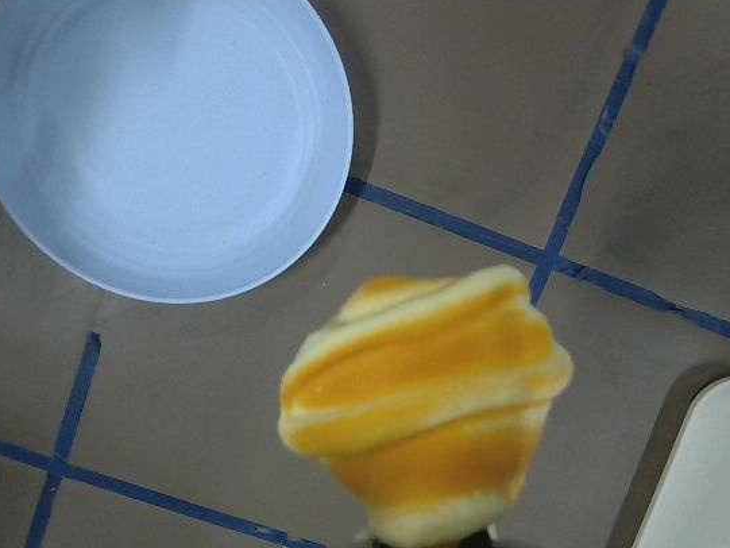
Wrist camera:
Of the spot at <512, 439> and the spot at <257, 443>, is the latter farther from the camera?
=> yes
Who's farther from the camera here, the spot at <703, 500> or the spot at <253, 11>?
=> spot at <703, 500>
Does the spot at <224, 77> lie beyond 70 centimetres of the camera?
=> no
